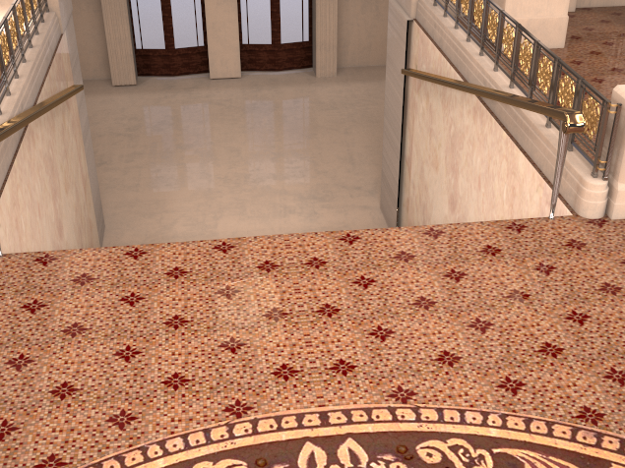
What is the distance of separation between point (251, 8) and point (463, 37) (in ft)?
30.2

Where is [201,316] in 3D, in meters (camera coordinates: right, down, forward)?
(-0.64, 0.47, 4.96)

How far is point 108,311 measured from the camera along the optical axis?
5003 millimetres

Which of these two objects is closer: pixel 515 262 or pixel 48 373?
pixel 48 373

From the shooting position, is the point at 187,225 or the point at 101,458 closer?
the point at 101,458

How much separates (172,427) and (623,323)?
2571 millimetres

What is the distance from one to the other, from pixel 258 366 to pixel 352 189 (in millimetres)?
8760

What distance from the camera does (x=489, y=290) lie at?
5.17m

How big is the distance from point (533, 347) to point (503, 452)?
2.84 feet

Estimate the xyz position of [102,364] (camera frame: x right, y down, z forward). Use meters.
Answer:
(-1.11, 0.69, 4.57)

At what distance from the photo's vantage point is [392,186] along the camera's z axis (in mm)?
11638

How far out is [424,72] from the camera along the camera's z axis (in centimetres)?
936

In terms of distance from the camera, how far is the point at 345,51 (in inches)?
707

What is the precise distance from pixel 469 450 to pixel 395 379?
608 millimetres

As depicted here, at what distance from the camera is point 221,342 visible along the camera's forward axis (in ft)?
15.5

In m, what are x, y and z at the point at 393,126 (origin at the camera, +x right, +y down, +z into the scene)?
(1.04, -1.38, 11.35)

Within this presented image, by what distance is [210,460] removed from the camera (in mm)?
3934

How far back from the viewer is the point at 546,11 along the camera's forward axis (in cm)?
907

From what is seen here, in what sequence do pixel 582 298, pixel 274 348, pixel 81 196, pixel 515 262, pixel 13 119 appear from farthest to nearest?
pixel 81 196 → pixel 13 119 → pixel 515 262 → pixel 582 298 → pixel 274 348

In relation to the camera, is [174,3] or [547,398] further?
[174,3]

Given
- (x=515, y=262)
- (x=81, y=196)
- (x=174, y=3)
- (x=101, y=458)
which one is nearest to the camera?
(x=101, y=458)

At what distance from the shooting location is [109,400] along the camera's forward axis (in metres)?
4.30

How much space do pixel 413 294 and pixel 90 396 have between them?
1.96 m
